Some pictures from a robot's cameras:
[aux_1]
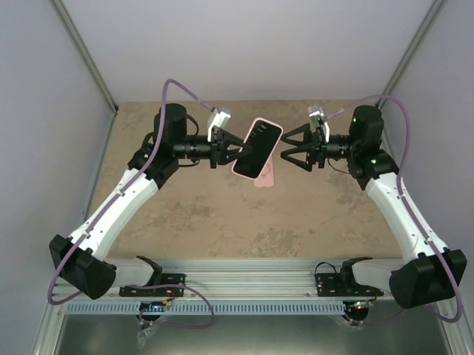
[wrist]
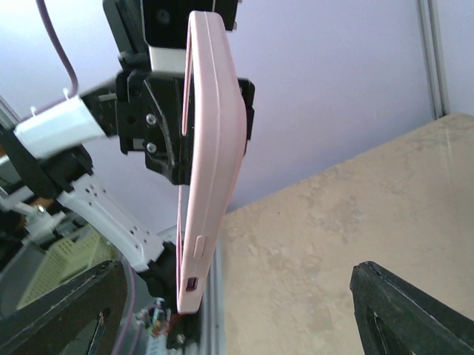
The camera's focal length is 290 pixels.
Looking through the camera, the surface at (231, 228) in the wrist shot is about 776 mm away.
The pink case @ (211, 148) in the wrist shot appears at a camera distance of 78 mm.
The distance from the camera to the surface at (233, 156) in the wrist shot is 80 mm.
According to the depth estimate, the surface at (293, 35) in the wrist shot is 690 mm from the camera.
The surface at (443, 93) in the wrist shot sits 759 mm from the camera.
